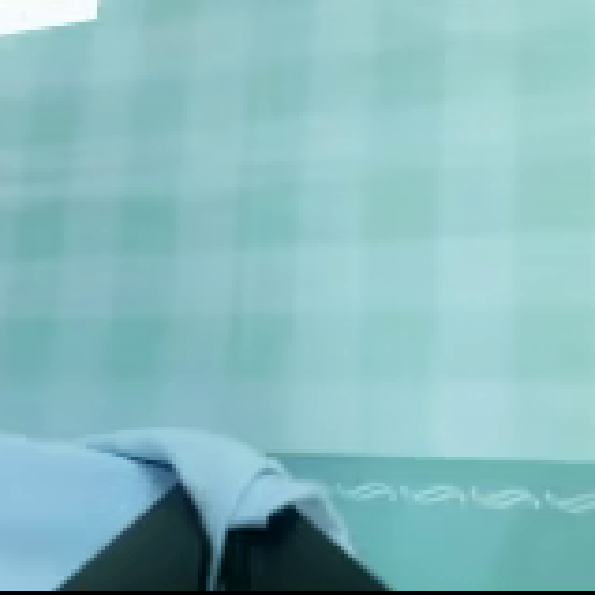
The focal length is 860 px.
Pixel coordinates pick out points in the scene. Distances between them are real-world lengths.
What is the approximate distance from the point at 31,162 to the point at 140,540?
0.475 metres

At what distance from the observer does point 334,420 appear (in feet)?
1.581

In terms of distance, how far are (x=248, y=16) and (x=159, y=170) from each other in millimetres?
113

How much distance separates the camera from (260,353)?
50.4cm

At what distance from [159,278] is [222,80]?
13.3 centimetres

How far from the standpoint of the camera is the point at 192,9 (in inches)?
22.25

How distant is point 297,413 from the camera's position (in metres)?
0.489

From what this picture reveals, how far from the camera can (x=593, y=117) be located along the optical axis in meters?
0.483

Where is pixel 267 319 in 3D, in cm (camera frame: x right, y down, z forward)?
(-1.8, 1.3, 50.8)

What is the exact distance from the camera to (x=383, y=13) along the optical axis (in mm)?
528

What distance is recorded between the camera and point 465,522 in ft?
1.474

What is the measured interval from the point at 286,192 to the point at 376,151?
0.058 metres

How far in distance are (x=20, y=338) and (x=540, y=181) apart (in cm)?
33.2

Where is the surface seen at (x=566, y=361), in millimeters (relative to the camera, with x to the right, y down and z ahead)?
(138, 33, 458)

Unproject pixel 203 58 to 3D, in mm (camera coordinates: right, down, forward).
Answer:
(-61, -155, 555)

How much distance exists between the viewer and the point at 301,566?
0.454ft

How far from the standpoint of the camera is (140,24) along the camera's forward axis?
574 mm

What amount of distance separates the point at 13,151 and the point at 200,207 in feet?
0.497
